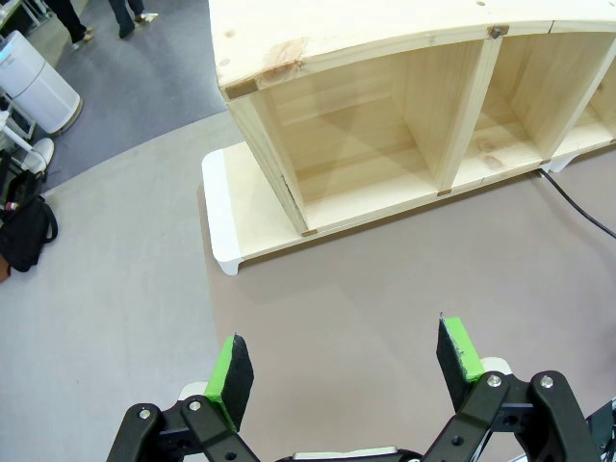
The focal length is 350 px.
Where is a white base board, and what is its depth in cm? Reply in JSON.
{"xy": [219, 217], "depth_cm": 50.4}
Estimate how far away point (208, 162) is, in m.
0.547
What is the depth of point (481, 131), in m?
0.461
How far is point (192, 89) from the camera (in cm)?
147.4
